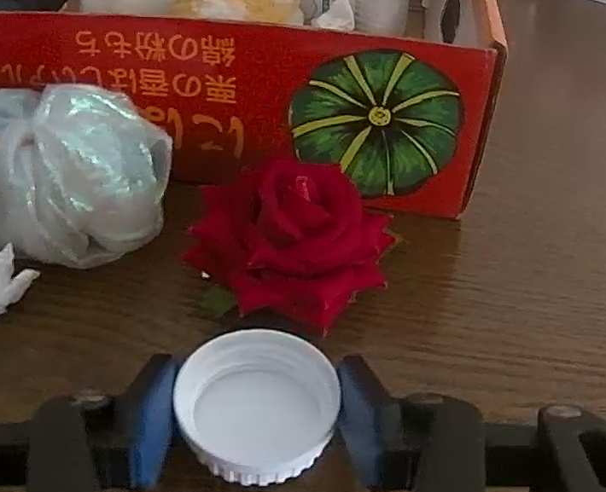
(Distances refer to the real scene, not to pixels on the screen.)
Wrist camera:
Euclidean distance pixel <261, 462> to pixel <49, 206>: 10.1 cm
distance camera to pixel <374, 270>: 19.6 cm
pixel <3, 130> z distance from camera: 18.1 cm
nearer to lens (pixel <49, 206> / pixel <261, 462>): pixel <261, 462>
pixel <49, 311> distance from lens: 19.3 cm
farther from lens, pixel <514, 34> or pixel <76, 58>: pixel <514, 34>
